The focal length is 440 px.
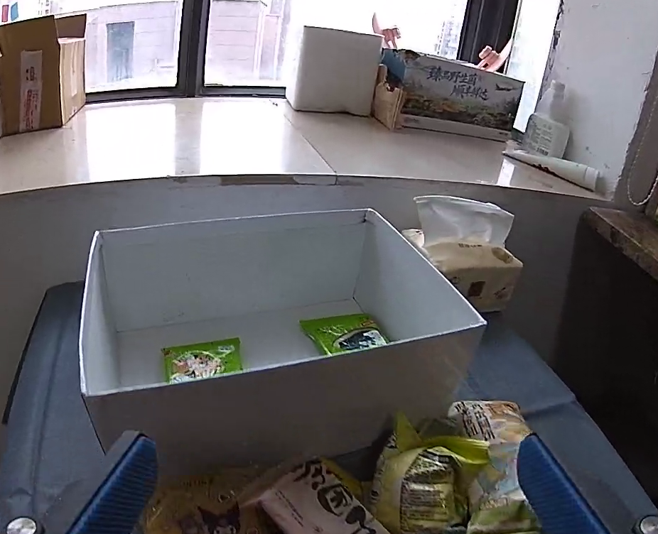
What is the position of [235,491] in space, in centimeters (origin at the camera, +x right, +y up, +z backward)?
(-6.0, -13.9, -24.2)

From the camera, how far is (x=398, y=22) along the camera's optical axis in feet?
3.241

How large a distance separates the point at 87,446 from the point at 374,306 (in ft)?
1.063

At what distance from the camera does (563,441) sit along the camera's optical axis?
365 millimetres

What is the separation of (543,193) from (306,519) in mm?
607

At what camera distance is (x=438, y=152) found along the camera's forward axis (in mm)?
717

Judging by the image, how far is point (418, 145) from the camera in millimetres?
737

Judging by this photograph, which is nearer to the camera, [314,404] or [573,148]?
[314,404]

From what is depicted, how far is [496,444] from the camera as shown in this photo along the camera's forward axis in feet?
0.946

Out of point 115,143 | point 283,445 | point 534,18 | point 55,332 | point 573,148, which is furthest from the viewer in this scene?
point 534,18

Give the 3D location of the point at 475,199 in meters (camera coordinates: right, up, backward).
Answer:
(0.212, 0.101, -0.605)

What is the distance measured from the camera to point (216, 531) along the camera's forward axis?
221 millimetres

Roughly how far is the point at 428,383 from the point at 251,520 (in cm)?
17.0

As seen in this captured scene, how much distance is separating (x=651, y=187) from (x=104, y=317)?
904mm

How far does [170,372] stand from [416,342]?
0.218 metres

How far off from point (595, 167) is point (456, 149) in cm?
28.9

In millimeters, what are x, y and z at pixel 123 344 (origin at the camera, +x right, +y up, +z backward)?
(-210, -75, -405)

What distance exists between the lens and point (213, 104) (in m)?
0.834

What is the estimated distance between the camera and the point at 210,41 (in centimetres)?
89.1

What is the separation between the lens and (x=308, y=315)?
1.578 ft

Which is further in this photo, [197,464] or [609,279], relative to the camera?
[609,279]

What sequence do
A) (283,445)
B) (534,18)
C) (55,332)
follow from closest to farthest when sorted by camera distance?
(283,445) < (55,332) < (534,18)
